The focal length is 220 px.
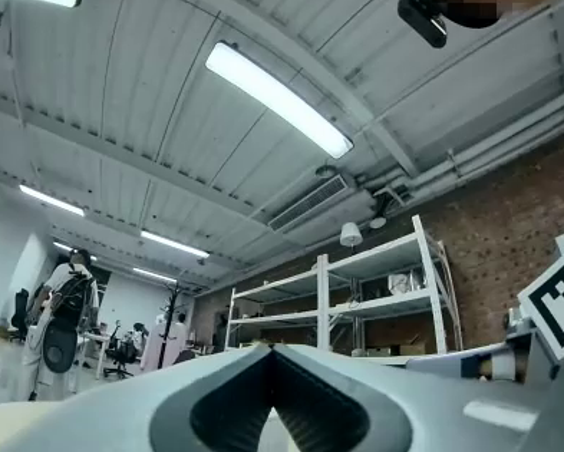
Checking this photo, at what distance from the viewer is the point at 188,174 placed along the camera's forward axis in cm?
256.2

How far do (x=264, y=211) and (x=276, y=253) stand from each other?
1.339m

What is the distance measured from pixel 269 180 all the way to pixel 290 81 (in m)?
1.210

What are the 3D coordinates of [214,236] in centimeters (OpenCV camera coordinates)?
(-123.8, 17.7, 386.2)

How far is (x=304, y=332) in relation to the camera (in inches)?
109.12

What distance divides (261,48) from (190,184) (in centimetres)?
174.9

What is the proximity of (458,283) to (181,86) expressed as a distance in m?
2.995

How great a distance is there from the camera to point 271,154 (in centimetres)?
228.5

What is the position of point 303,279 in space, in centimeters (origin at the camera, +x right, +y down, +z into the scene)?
(25.5, 61.5, 246.5)

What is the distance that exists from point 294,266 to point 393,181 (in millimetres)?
2080

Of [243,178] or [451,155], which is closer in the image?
[451,155]

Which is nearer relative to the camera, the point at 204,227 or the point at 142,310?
the point at 204,227

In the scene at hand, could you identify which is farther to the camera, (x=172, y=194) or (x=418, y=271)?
(x=172, y=194)

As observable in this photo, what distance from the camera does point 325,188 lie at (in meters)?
2.325

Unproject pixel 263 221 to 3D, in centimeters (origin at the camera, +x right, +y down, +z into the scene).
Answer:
(-26.9, -6.5, 314.7)

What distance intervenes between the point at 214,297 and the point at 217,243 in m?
1.945

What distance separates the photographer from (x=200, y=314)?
5.108m

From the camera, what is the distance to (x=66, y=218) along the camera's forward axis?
334.5cm

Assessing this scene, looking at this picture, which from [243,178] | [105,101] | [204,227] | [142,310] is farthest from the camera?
[142,310]

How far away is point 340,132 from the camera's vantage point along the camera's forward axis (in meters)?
1.578

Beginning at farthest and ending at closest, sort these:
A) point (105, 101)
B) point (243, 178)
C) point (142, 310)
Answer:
point (142, 310) → point (243, 178) → point (105, 101)

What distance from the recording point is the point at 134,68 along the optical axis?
1424mm

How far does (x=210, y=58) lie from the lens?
1131 millimetres
